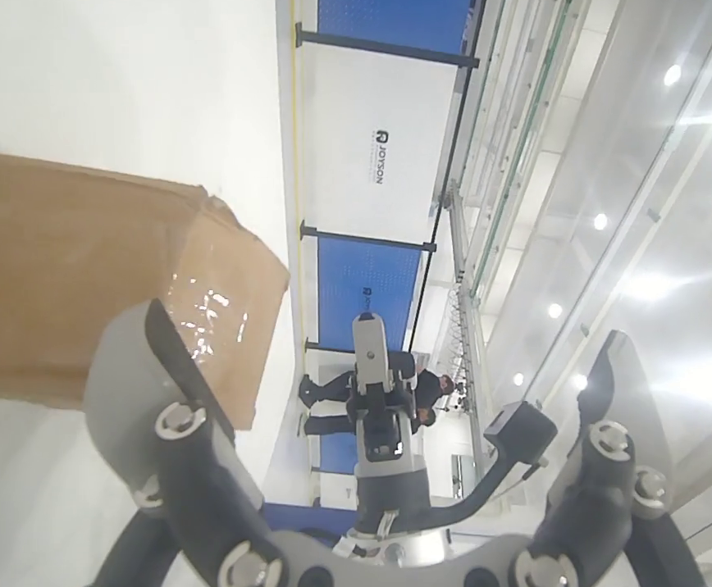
distance the spot at pixel column 32, row 441 and the spot at pixel column 421, row 73
Answer in m. Tell me briefly.
=> My estimate is 3.0 meters.
If you measured from the camera, how much farther would the spot at pixel column 559, row 98 be than the spot at pixel column 686, row 9? Answer in m. Tell me briefly.
=> 1.2 meters more distance.
Tell me the distance from the viewpoint to the spot at pixel column 683, row 106. Answer in m. Tell me briefly.
=> It's about 3.4 meters away.
What's the range from the camera to the spot at pixel column 500, row 202? Answer in m. Tell me briefly.
=> Estimated at 5.2 meters.
From the camera's point of view, is the spot at pixel column 32, row 441 more than 0.1 meters away? Yes or no?
=> yes
